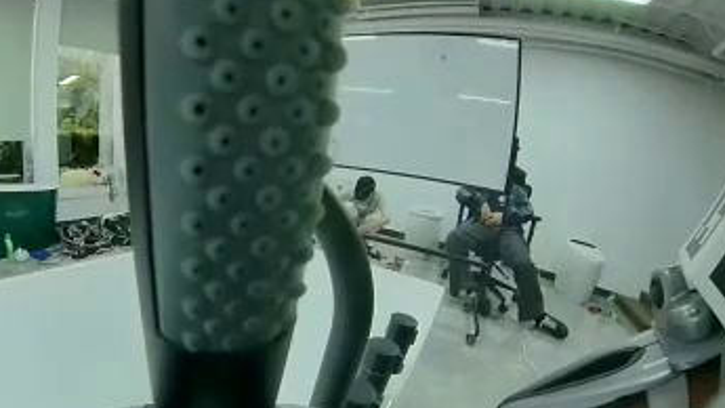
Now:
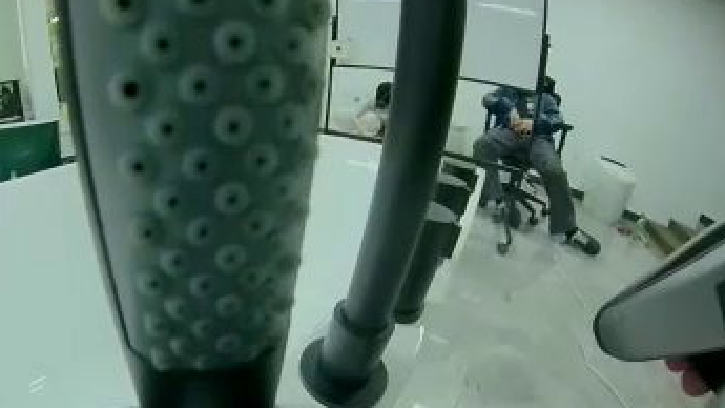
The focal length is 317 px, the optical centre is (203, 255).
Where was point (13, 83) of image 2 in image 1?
[17, 143]
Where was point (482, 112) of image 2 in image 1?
[455, 205]
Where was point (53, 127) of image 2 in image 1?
[51, 194]
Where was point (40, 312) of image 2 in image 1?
[33, 396]
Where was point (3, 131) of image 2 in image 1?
[2, 193]
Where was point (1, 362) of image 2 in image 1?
out of view
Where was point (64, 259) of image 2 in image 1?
[59, 350]
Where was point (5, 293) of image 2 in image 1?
[2, 377]
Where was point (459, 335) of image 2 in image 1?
out of view
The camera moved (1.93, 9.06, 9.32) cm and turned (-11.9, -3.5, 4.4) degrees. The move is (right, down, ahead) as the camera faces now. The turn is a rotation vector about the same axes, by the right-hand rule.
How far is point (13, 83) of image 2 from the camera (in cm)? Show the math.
Same point in image 1: (17, 143)
Lens distortion: too large to triangulate
Depth by eye ≈ 250.1 cm
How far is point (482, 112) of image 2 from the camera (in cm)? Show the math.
Same point in image 1: (455, 205)
Lens distortion: too large to triangulate
Depth by eye ≈ 215.7 cm
